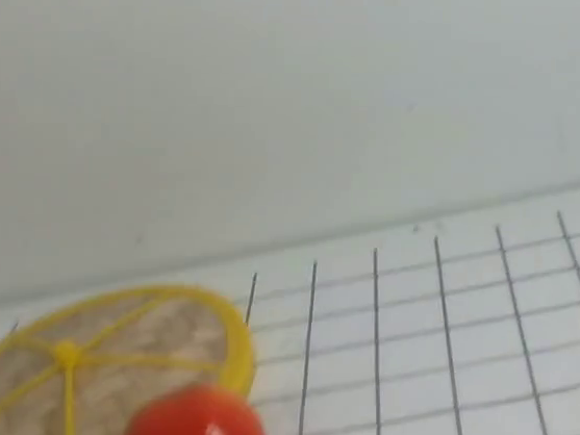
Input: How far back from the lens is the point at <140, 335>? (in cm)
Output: 65.6 cm
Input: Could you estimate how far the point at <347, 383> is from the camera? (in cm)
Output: 60.1 cm
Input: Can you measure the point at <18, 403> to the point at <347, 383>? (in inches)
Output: 8.2 in
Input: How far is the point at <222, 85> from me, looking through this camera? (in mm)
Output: 677 mm
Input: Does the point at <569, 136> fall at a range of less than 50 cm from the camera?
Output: No
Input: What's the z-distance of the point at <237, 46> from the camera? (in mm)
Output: 659 mm
